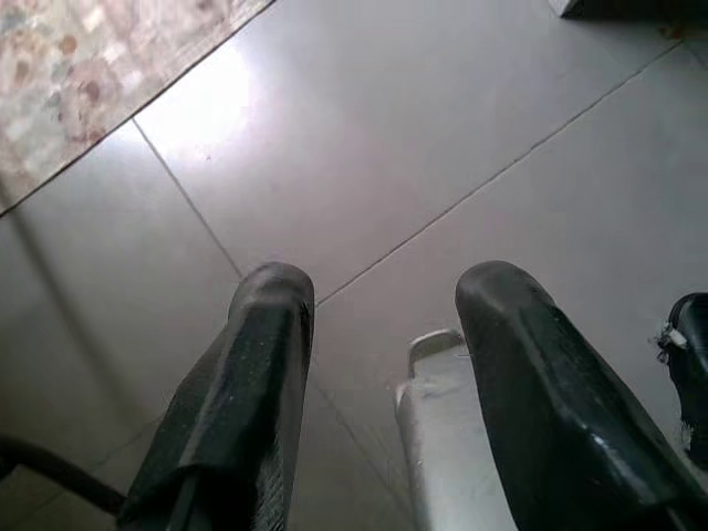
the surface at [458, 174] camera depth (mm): 572
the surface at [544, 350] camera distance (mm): 66
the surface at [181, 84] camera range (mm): 639
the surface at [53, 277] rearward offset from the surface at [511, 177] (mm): 113
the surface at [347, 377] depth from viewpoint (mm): 592
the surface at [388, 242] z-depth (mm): 589
